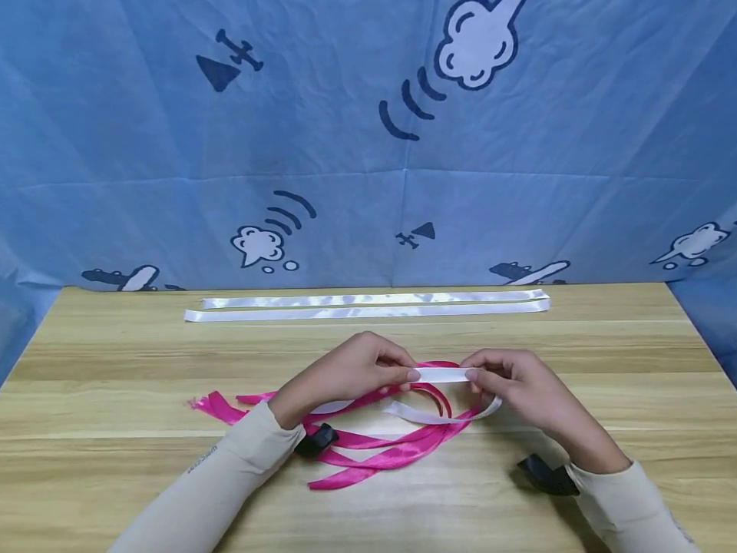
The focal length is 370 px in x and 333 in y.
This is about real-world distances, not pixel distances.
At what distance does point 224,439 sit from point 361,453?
0.580 feet

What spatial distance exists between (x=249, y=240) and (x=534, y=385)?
0.404m

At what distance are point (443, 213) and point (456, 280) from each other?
154 millimetres

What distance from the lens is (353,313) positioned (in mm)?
574

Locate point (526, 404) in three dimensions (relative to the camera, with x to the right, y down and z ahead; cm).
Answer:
(15.4, 13.8, 35.9)

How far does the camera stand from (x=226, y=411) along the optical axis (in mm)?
476

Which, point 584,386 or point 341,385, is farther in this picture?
point 584,386

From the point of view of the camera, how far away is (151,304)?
58.9 centimetres

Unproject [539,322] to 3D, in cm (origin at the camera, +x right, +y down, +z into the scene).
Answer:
(26.3, 7.8, 56.5)

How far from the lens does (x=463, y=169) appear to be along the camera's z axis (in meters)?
0.431

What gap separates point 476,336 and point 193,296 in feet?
1.495

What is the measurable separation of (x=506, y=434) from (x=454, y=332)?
16.3cm

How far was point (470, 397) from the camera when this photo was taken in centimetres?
49.9

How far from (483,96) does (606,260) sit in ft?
1.218

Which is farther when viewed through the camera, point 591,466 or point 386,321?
point 386,321

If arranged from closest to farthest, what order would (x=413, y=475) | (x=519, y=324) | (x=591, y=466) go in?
(x=591, y=466) < (x=413, y=475) < (x=519, y=324)

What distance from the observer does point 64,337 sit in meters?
0.550

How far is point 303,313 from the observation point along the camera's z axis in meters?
0.569

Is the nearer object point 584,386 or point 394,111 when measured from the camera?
point 394,111

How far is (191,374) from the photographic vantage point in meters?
0.508

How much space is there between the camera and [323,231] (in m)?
0.504

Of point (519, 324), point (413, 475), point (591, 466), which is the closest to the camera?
point (591, 466)

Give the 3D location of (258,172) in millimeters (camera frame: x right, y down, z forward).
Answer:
(-129, -135, 427)
